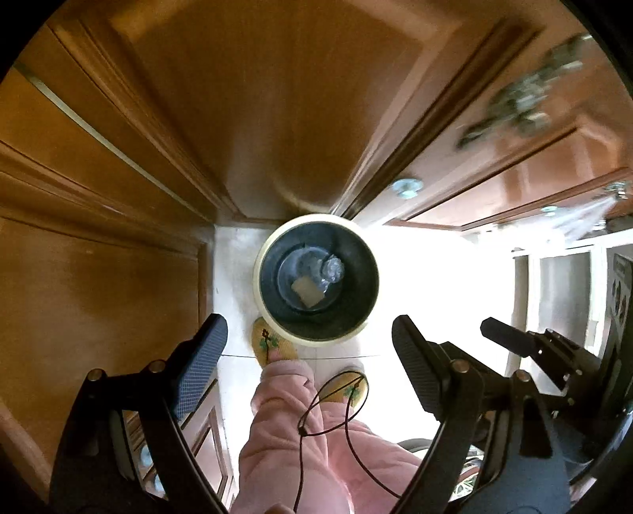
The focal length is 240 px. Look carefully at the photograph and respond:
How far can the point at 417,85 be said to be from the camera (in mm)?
113

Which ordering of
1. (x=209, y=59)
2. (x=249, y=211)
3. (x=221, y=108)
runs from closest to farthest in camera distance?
1. (x=209, y=59)
2. (x=221, y=108)
3. (x=249, y=211)

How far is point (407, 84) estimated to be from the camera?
0.372 feet

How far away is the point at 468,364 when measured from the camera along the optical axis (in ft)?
0.222

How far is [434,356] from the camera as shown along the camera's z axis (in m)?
0.076

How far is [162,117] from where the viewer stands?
0.453ft

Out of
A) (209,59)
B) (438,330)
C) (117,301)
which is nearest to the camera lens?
(209,59)

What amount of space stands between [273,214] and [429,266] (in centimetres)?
46.9

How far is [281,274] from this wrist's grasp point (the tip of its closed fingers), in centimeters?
45.6

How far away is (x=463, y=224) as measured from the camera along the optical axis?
0.543m

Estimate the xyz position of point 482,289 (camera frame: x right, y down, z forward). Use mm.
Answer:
(567, 131, 667)

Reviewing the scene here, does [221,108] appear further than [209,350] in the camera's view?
Yes

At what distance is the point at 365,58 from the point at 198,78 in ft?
0.310

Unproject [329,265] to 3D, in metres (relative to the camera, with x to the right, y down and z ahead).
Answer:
(0.042, 0.038, 0.593)

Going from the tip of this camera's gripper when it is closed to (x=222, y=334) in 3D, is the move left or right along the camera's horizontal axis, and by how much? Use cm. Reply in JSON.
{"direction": "left", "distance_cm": 4.3}

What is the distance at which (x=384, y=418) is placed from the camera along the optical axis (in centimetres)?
58.5

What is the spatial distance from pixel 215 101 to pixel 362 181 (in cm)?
20.5

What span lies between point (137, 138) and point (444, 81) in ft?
0.780

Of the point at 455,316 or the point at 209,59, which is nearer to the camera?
the point at 209,59

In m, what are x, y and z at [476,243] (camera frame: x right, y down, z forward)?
(0.544, -0.022, 0.680)

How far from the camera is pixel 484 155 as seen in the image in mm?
187

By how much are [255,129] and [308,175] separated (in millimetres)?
109

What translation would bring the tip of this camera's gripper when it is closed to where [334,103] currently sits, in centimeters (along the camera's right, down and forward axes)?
(1.5, -13.2, 1.1)

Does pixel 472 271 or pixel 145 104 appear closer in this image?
pixel 145 104

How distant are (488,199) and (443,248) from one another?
1.150 feet

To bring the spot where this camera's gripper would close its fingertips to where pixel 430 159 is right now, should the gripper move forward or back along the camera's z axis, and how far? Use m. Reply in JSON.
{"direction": "forward", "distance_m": 0.076}

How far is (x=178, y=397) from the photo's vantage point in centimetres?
6.1
